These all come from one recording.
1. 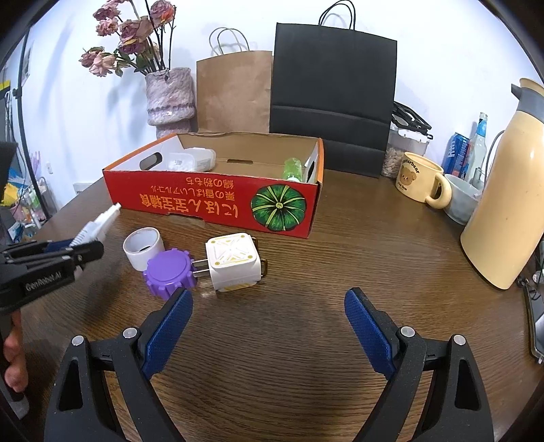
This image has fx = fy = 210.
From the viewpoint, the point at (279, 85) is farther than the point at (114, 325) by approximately 21.0cm.
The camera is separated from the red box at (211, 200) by 23.1cm.
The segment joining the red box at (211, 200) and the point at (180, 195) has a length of 4.4cm.
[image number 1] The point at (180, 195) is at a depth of 23.7cm.
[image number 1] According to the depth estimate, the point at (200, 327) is 14.7cm from the camera.
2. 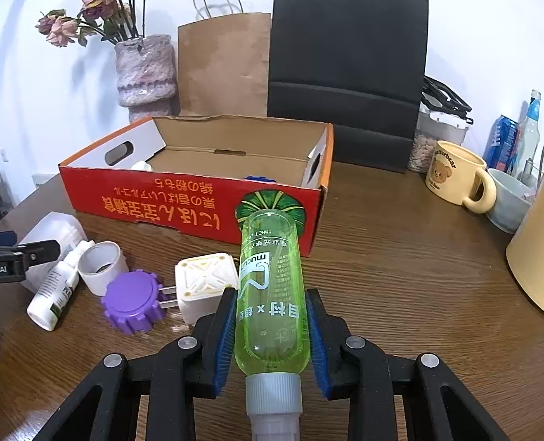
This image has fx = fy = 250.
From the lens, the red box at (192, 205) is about 21.5cm away.
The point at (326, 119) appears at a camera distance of 38.3cm.
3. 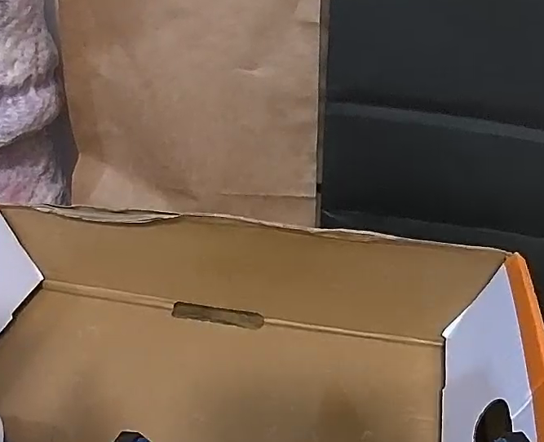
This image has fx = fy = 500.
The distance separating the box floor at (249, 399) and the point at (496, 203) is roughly 16.9cm.
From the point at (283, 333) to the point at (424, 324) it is 8.1cm.
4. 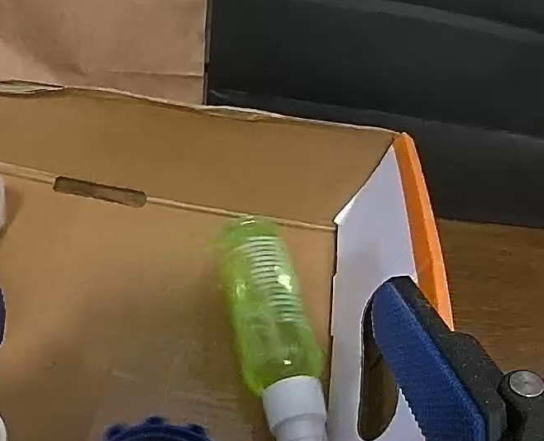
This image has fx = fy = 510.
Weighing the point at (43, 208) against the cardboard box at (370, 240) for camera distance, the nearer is the cardboard box at (370, 240).
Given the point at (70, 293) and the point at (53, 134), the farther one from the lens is the point at (53, 134).
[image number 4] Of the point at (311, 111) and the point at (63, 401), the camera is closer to the point at (63, 401).
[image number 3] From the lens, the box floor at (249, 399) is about 24.2cm away.
